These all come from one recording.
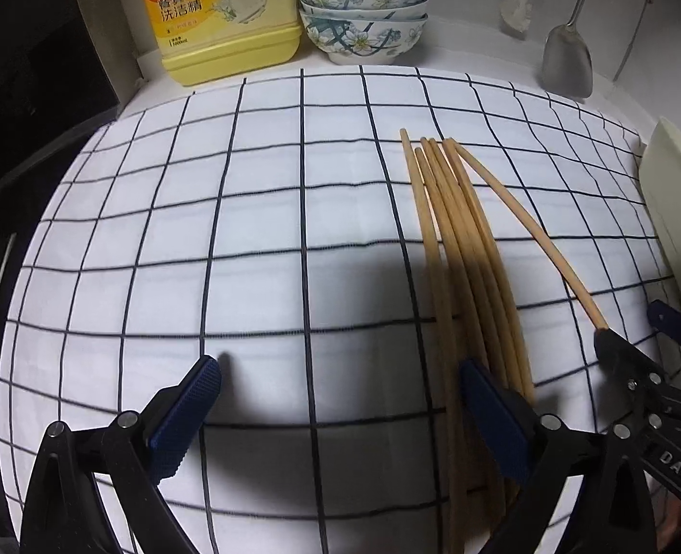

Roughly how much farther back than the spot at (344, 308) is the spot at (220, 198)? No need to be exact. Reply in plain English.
By about 3 cm.
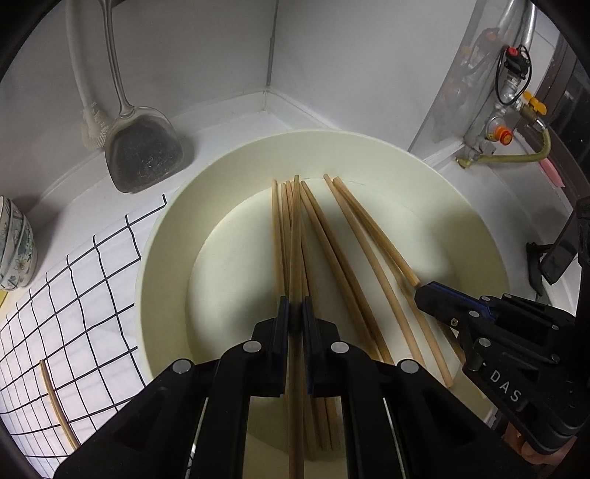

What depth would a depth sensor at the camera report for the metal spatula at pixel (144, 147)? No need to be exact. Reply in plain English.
I'd say 19 cm.
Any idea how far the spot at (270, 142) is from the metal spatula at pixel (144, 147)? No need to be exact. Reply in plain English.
Roughly 15 cm in a straight line.
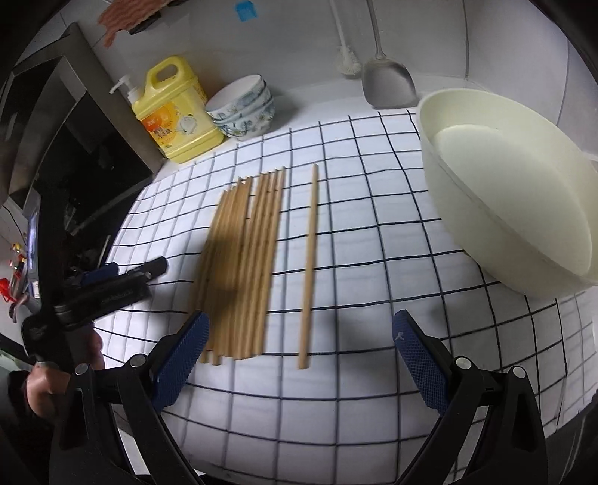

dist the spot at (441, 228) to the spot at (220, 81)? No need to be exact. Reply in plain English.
Roughly 46 cm in a straight line.
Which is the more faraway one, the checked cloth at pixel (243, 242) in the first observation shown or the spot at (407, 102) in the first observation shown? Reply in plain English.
It's the spot at (407, 102) in the first observation shown.
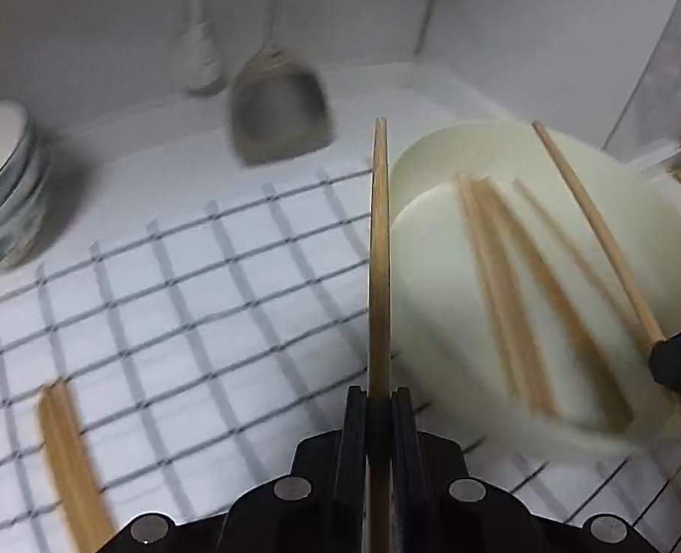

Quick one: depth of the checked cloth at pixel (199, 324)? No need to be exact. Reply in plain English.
29 cm from the camera.
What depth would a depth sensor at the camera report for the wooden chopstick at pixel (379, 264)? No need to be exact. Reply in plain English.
It's roughly 15 cm from the lens.
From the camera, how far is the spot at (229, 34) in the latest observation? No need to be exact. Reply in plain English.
Looks like 37 cm.
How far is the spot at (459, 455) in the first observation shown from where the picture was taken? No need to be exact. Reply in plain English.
The camera is 10 cm from the spot at (459, 455) in the first observation shown.
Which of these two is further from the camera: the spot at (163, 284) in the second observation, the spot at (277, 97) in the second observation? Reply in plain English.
My answer is the spot at (277, 97) in the second observation.
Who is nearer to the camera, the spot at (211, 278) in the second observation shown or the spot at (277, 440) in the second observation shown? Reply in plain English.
The closer one is the spot at (277, 440) in the second observation shown.
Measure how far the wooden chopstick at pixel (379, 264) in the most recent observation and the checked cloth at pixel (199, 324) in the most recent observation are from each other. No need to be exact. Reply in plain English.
Approximately 18 cm.
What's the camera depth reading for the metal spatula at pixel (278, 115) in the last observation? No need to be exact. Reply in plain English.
37 cm.
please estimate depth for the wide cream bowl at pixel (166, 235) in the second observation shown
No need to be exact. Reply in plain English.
Roughly 13 cm.
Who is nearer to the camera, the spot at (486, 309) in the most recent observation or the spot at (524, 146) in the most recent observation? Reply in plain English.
The spot at (486, 309) in the most recent observation is the nearer one.
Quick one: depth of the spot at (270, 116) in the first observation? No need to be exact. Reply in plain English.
The spot at (270, 116) in the first observation sits about 18 cm away.
